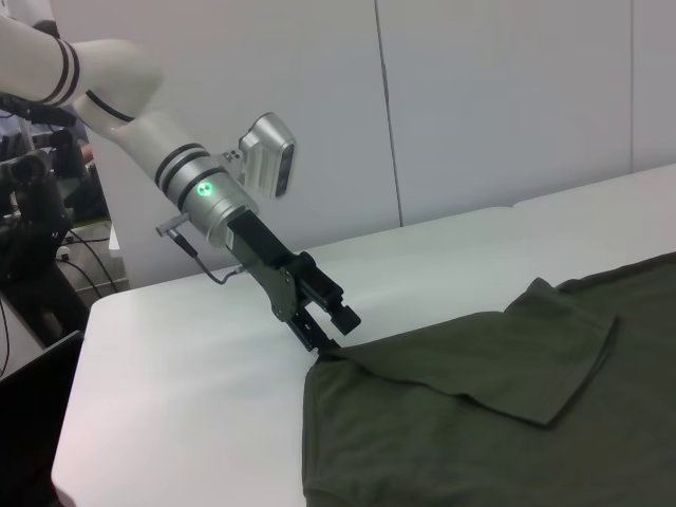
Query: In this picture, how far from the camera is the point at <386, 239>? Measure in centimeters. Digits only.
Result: 90.1
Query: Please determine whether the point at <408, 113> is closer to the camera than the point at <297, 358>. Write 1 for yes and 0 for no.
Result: 0
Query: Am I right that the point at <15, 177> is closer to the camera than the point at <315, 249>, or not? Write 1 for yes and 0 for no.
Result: 0
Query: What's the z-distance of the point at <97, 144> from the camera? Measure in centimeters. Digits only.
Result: 83.7
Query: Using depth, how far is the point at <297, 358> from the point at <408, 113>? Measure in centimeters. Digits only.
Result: 44.3
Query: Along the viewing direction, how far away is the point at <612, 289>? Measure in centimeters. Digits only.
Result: 63.1
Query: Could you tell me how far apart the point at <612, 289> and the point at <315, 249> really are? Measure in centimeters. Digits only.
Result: 41.0
